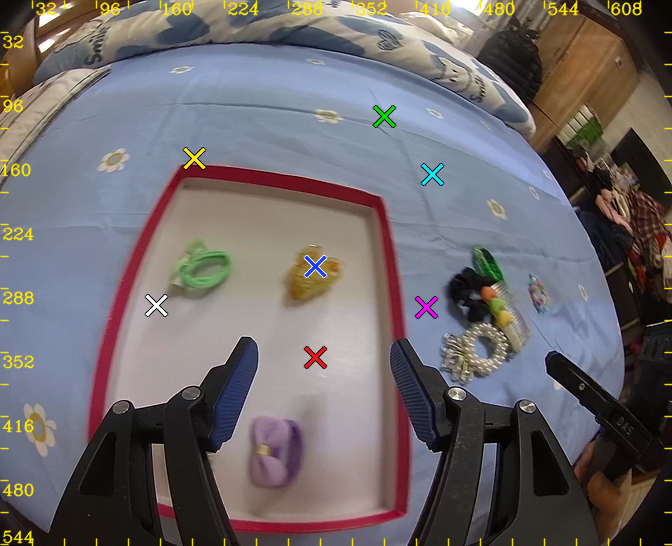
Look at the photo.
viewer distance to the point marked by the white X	6.6 in
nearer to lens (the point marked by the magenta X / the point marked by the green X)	The point marked by the magenta X
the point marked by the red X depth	7.3 in
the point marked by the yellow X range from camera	9.8 in
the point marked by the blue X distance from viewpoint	7.8 in
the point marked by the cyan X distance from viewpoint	13.8 in
